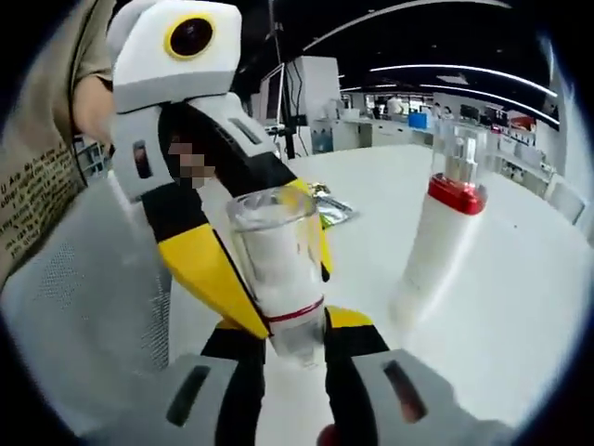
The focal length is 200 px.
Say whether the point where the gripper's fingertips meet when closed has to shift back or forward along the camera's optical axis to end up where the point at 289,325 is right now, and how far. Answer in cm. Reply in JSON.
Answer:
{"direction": "back", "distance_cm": 4.8}

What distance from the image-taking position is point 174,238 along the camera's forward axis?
0.067m

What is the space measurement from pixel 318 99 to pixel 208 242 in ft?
15.655

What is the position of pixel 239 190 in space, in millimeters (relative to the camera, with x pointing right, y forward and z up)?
(-32, 110, 19)

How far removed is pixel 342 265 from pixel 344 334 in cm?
15.6

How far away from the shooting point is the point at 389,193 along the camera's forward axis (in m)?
0.389

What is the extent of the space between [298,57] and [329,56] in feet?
3.017

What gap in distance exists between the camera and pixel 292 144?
0.874 metres

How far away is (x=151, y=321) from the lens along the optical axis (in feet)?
0.541

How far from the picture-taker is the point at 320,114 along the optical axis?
399.8cm

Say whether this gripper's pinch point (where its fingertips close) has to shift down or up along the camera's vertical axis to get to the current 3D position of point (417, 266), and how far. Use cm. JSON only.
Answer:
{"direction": "up", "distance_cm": 2.4}

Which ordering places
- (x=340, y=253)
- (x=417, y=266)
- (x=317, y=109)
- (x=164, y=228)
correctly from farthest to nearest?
1. (x=317, y=109)
2. (x=340, y=253)
3. (x=417, y=266)
4. (x=164, y=228)

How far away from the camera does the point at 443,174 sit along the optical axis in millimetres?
91

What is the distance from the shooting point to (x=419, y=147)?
88.0cm

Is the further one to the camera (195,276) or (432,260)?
(432,260)

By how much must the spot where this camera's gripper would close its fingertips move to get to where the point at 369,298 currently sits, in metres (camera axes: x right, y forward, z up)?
(0.066, 0.053, -0.023)

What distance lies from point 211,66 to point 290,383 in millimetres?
231

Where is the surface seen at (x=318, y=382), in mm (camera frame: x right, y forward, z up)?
(19, 115, -125)

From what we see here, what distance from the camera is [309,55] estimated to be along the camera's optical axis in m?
3.503

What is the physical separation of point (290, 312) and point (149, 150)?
105mm

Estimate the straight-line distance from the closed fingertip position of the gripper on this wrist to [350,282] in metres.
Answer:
0.092

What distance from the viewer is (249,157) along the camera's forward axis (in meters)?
0.099

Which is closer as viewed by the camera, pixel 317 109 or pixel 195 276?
pixel 195 276

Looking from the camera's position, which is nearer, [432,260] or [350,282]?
[432,260]

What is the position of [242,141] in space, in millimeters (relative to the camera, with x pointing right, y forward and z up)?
(-30, 102, 46)

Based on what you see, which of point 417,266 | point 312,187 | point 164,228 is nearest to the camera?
point 164,228

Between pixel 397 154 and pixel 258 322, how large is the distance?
0.848m
